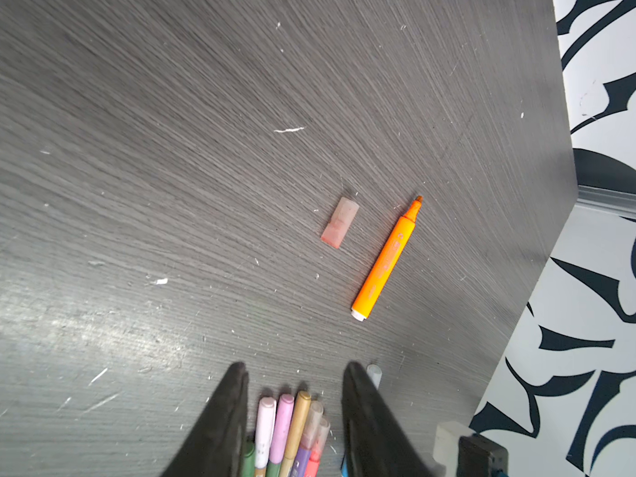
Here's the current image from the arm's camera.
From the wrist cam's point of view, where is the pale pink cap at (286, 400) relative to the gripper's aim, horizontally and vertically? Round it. Left by 0 cm / down by 16 cm.
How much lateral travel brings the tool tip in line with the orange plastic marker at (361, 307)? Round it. Right by 7 cm.
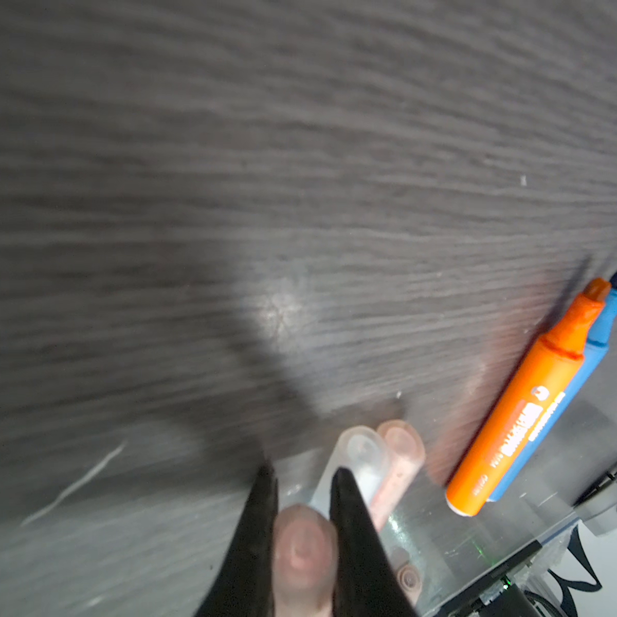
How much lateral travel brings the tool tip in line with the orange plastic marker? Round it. Right by 9 cm.
